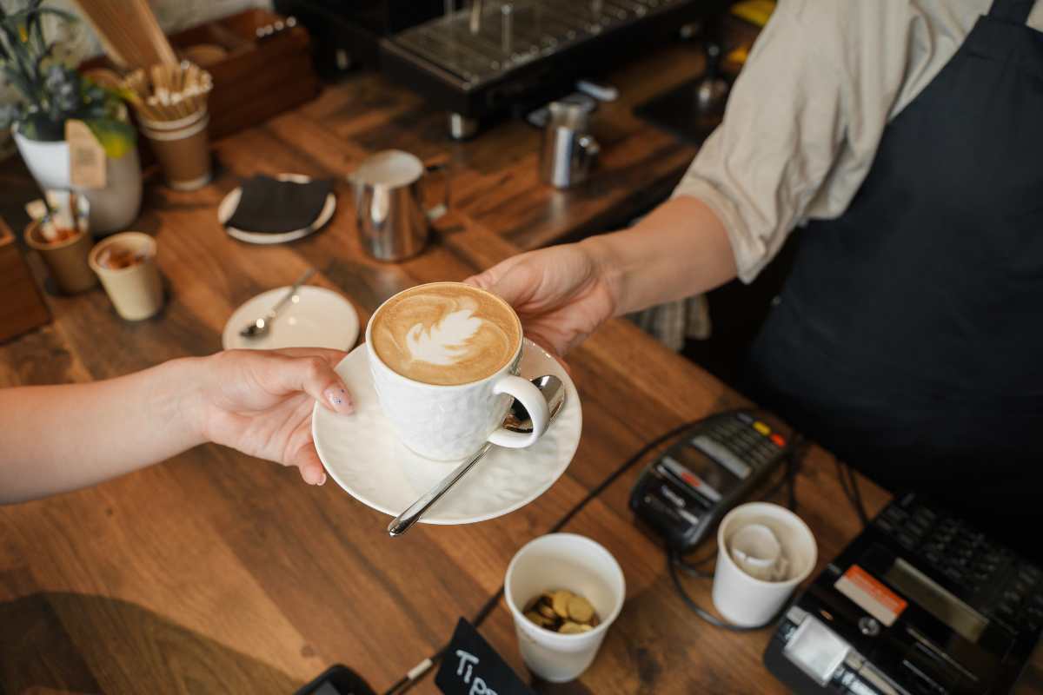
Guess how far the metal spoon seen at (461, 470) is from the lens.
58.1 centimeters.

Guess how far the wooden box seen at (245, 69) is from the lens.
113.2 centimeters.

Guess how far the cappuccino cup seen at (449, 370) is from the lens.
55.5 centimeters.

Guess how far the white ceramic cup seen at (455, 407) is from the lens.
55.0 centimeters.

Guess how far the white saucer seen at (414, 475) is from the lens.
58.4 centimeters.

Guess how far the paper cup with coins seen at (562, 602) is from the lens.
65.9 centimeters.

